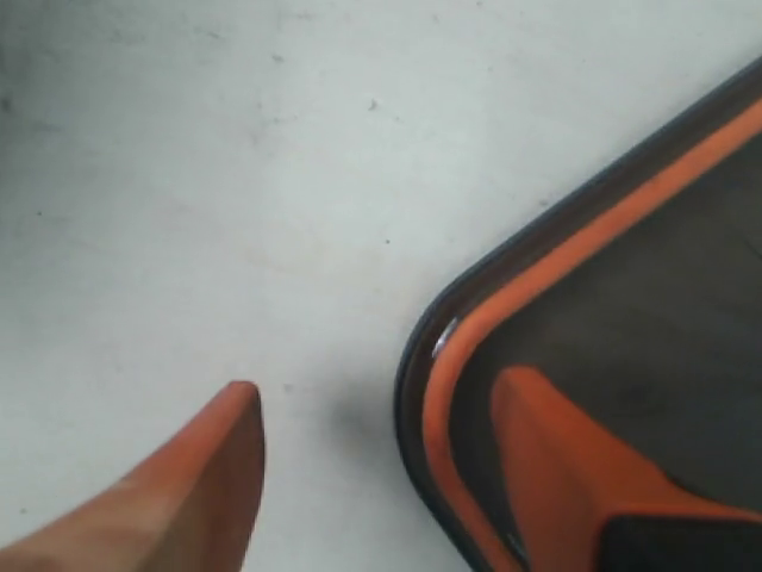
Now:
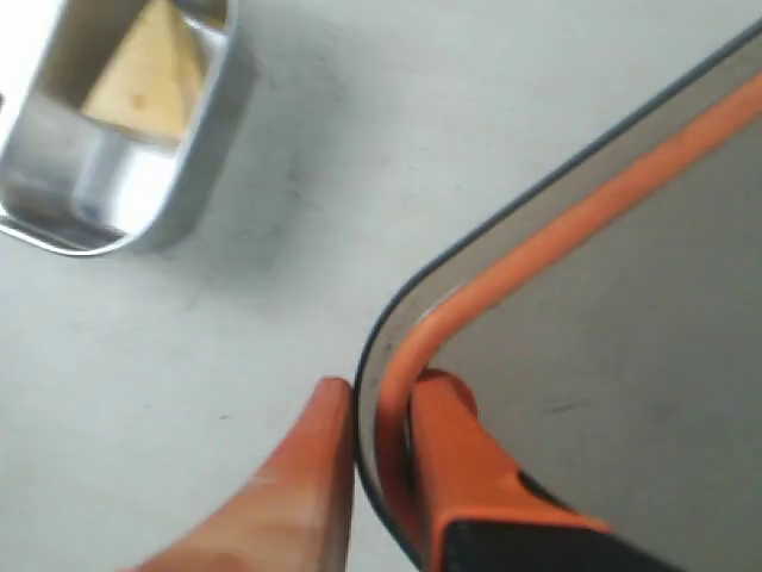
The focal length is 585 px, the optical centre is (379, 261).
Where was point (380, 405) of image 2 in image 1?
moved
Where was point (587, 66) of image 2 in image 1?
out of view
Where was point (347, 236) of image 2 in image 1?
[141, 198]
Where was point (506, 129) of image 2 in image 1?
out of view
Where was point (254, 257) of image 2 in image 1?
out of view
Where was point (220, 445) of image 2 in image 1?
out of view
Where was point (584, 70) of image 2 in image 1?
out of view
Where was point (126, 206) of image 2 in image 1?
out of view
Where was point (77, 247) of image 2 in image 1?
out of view
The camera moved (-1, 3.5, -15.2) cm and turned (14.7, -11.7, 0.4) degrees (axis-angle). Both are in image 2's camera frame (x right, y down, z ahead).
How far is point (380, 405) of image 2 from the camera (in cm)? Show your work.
Same point in image 1: it moved, so can't triangulate
Depth by eye ~ 10.6 cm
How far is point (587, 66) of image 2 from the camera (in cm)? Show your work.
Same point in image 1: out of view, so can't triangulate
Depth by eye ~ 29.8 cm
